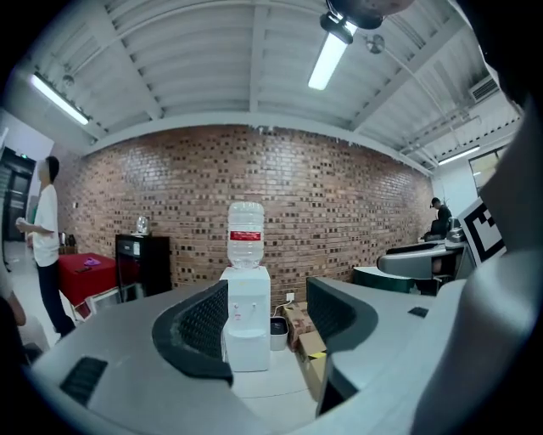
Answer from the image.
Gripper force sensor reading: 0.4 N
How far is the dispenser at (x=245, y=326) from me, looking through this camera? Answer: 0.66 m
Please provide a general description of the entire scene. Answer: The photo shows an indoor room with a brick wall, a white ceiling and bright strip lights, viewed through a wide-angle lens. A white water dispenser with a large bottle on top stands near the centre, with grey and black gripper parts in the foreground. A person in a white shirt stands at the left near a table with a red covering, and another person in dark clothing is visible at the far right.
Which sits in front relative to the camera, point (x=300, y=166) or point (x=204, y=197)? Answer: point (x=204, y=197)
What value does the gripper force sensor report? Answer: It reports 0.4 N.
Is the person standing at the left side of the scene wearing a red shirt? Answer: No, the person standing at the left is wearing a white shirt.
